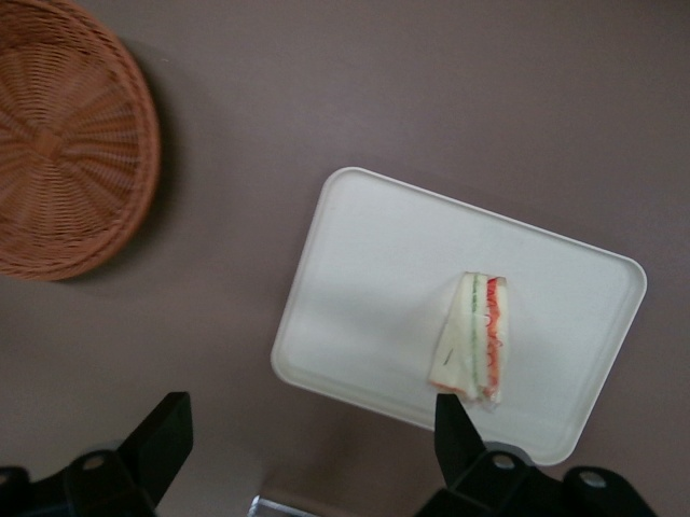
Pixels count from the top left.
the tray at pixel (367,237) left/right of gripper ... right
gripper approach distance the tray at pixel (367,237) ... 32.3 cm
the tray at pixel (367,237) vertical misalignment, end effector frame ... up by 3.0 cm
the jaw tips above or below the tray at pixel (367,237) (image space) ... below
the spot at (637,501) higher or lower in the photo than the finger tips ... lower
